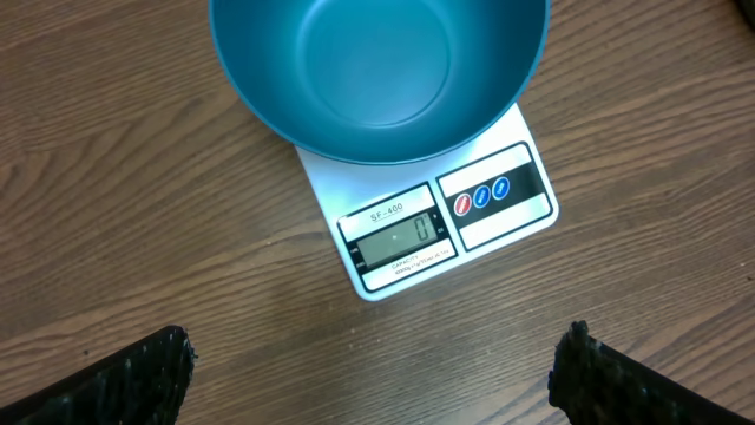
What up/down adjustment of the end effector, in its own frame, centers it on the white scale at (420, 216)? You'd move 4.4 cm down.
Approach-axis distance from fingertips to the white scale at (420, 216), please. About 16.1 cm along the axis.
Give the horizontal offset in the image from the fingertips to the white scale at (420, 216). 2.8 cm to the right, more or less.
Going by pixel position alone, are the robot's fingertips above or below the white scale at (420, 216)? The robot's fingertips appear below the white scale at (420, 216) in the picture.
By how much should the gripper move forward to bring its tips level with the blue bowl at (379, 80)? 19.0 cm from the fingertips.
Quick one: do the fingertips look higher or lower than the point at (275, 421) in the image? In the image, the fingertips appear higher than the point at (275, 421).
